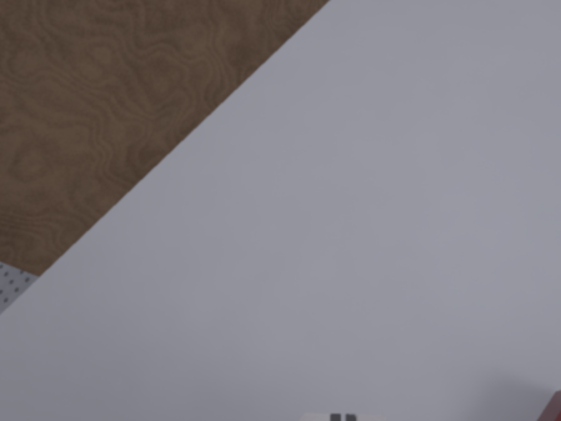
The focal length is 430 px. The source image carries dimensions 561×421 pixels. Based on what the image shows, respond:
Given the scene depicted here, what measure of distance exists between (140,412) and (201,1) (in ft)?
1.565

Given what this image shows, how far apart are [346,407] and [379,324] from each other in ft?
0.107

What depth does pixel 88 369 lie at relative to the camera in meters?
0.195

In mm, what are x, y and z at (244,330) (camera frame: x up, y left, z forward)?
(-50, 14, 180)

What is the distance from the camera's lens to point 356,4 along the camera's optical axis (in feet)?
0.813

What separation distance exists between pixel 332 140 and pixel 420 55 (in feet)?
0.217

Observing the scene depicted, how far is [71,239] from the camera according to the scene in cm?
58.5

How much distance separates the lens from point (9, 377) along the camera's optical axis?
0.673 feet

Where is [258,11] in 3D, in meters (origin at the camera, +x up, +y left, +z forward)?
(0.267, 0.028, 0.584)

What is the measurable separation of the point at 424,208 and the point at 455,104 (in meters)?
0.057

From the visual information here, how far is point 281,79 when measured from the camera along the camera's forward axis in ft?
0.782

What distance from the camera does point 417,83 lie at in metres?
0.209

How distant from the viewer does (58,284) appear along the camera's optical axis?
0.724ft

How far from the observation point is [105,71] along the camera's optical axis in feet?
1.620

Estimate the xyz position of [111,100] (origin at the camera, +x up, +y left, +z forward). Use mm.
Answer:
(126, 191, 517)

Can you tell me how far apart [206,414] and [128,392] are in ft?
0.121

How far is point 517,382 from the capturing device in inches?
5.50
